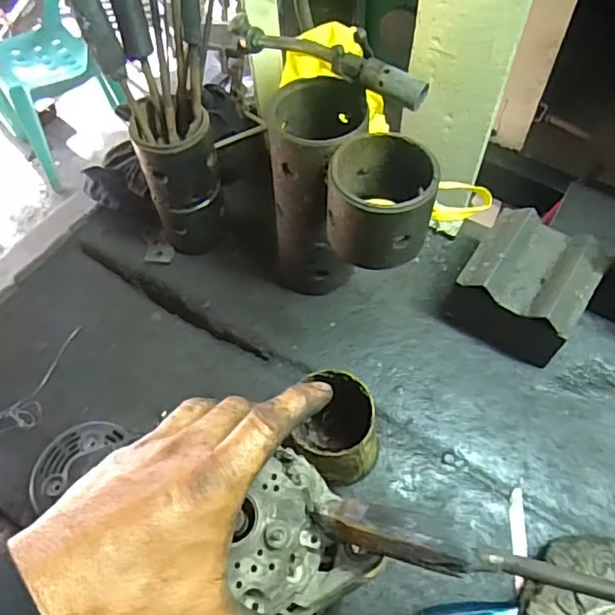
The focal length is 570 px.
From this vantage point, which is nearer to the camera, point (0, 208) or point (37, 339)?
point (37, 339)

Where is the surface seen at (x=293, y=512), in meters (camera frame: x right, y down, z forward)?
(-0.008, 0.118, 0.324)

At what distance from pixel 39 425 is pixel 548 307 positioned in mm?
532

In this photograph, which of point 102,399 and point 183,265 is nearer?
point 102,399

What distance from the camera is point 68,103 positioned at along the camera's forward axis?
7.961 feet

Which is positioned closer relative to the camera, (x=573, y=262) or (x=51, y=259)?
(x=573, y=262)

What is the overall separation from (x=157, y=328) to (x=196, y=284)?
0.225ft

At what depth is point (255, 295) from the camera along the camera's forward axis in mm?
664

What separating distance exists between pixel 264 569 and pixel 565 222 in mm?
819

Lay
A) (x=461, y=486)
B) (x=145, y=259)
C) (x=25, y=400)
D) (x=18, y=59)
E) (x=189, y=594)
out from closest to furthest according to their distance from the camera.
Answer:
(x=189, y=594) < (x=461, y=486) < (x=25, y=400) < (x=145, y=259) < (x=18, y=59)

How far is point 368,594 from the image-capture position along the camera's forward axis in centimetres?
50.0

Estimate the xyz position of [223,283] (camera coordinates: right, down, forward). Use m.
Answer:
(-0.100, -0.029, 0.672)

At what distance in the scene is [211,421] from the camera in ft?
1.009

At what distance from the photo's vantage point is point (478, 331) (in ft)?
2.052

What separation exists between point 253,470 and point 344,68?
1.175ft

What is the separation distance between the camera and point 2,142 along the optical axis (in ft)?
8.145

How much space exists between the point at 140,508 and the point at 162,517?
0.037 feet

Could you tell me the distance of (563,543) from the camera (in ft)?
1.614

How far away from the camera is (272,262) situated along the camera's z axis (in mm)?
667

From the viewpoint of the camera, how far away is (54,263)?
0.663m

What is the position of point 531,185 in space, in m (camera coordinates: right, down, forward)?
(0.431, -0.235, 1.090)

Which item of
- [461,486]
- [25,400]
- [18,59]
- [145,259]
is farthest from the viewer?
[18,59]

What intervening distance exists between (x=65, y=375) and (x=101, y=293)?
0.333 feet
